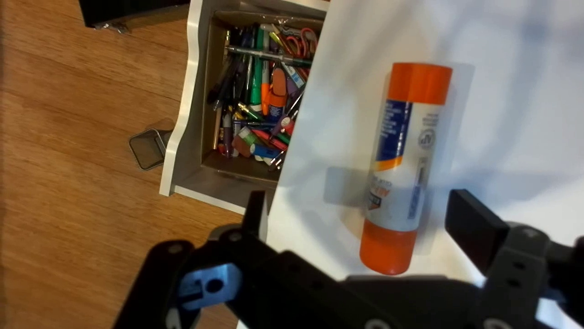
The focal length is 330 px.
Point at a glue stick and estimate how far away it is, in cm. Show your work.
Pixel: (418, 80)
Opposite edges: (375, 161), (428, 173)
Apparent size = √((428 − 375)² + (173 − 161)²) = 54 px
Physical size ≈ 2.7 cm
Depth = focal length × physical size ÷ apparent size = 330 × 2.7 ÷ 54 = 16.5 cm
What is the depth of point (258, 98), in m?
0.561
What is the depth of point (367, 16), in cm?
18.2
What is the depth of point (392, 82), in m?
0.164
